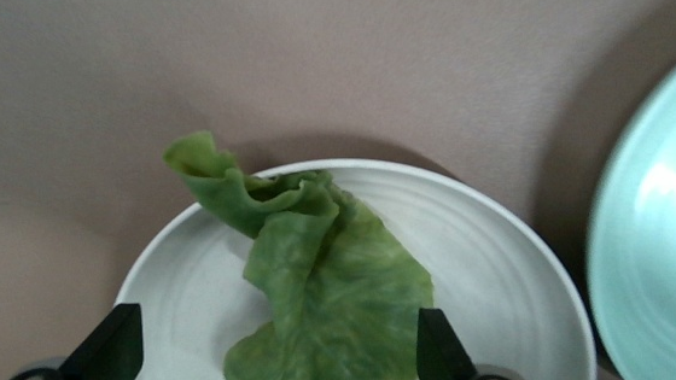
If this picture were projected onto a translucent screen, which side would the blue plate at (640,232) be on for someone watching from behind it: left or right? left
If one arm comes in from the left edge of the photo and another from the right, which arm is farther from the blue plate at (640,232), right or left? left
